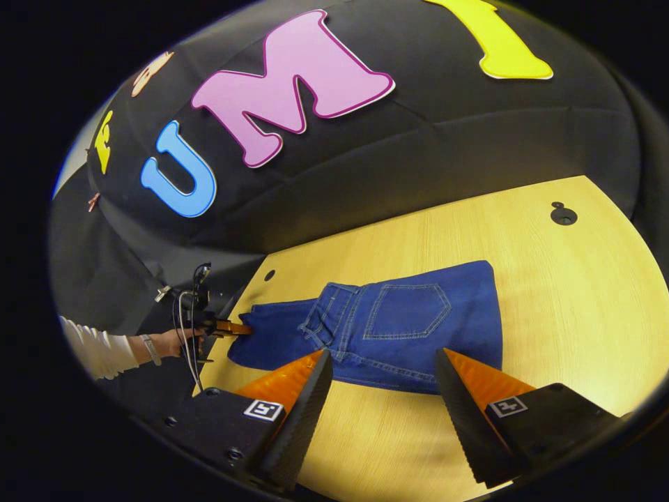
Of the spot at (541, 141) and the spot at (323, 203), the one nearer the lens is the spot at (541, 141).
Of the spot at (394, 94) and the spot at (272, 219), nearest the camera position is the spot at (394, 94).
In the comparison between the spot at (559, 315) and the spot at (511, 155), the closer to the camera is the spot at (559, 315).
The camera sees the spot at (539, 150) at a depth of 0.249 m.
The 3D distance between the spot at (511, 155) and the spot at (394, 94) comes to 0.258 m.
